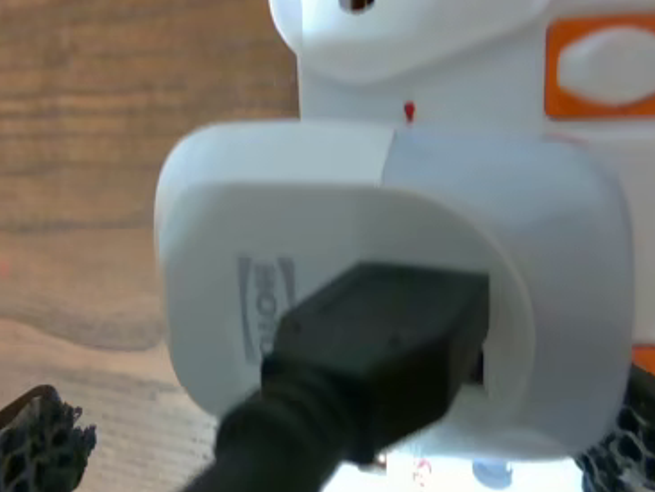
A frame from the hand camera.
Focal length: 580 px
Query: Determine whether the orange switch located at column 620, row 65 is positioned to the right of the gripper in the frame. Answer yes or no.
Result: yes
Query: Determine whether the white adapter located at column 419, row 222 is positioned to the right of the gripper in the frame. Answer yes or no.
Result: yes
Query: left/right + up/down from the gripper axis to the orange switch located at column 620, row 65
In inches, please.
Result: right 1.9 in; up 2.1 in
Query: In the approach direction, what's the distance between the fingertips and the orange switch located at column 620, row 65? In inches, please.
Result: about 0.7 in
